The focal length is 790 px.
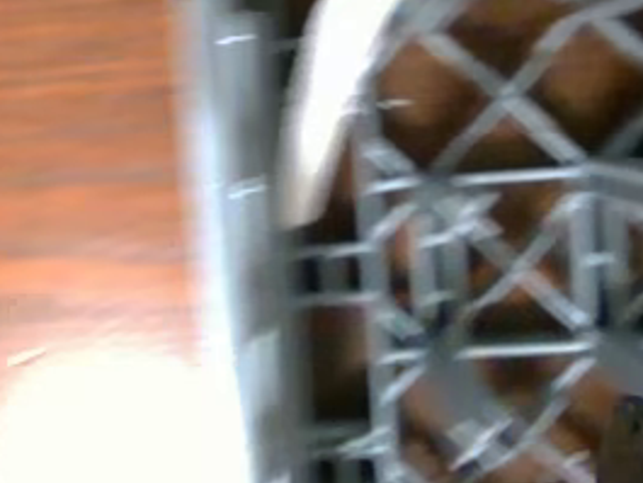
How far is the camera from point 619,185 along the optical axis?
0.724 feet

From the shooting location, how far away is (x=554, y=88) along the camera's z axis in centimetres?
26.1

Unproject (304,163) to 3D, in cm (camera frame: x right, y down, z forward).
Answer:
(-0.6, -2.4, 23.9)

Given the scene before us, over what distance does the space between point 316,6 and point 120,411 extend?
15.9 centimetres

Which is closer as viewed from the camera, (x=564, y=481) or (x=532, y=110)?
(x=532, y=110)

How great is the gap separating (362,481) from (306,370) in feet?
0.13

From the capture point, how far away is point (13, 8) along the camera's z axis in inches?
10.41

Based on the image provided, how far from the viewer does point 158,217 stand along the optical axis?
0.902ft

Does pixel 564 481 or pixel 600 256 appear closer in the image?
pixel 600 256

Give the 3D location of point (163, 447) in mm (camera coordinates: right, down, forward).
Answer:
(-58, 75, 288)

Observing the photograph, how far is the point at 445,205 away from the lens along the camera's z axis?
0.848 feet

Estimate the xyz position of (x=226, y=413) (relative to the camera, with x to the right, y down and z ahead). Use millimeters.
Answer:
(-22, 39, 180)

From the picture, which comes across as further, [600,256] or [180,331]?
[180,331]

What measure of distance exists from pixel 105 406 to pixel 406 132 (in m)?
0.14

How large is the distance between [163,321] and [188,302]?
12 mm

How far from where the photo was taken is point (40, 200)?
10.80 inches

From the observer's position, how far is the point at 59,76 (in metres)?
0.27

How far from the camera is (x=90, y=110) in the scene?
0.885 feet

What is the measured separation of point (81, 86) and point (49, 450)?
13.5 cm

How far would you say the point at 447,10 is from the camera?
0.841 feet

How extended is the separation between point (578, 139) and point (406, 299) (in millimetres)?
76
